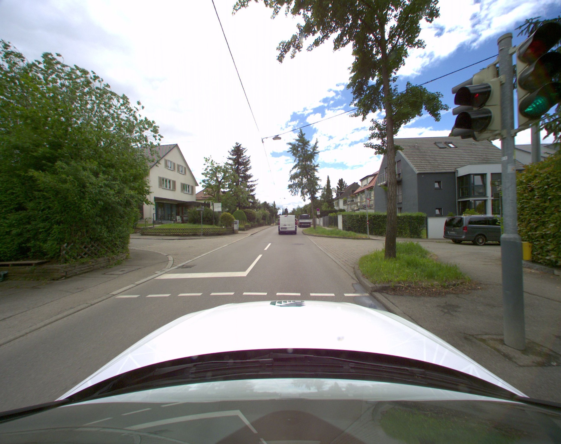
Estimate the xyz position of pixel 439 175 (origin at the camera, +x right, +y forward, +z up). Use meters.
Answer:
(15.93, 21.52, 4.58)

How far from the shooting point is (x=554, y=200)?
15.2ft

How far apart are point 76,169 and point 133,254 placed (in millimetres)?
4385

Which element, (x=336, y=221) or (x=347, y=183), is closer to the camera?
(x=336, y=221)

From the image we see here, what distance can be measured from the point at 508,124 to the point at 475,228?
14417mm

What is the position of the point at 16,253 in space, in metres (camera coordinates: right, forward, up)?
(-7.60, 5.95, -0.93)

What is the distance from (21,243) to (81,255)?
1.49 meters

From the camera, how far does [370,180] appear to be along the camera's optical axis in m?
41.4

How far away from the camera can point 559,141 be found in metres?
3.59

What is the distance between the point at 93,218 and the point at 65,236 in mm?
761

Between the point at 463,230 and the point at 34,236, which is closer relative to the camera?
the point at 34,236

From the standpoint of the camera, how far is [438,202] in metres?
21.5

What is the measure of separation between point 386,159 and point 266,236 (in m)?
14.0

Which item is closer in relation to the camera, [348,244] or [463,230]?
[348,244]

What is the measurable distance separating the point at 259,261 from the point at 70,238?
17.7ft

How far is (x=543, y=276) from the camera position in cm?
472

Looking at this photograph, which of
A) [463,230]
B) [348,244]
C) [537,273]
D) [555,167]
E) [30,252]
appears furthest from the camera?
[463,230]

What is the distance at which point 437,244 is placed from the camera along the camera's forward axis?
13276 mm

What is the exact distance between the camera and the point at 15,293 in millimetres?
4415

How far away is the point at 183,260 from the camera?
8.29 m

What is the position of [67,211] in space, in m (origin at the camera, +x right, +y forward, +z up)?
(-5.85, 5.66, 0.23)

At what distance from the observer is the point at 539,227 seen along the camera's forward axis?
16.8 ft

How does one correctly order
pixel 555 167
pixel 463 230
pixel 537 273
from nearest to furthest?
pixel 555 167 → pixel 537 273 → pixel 463 230
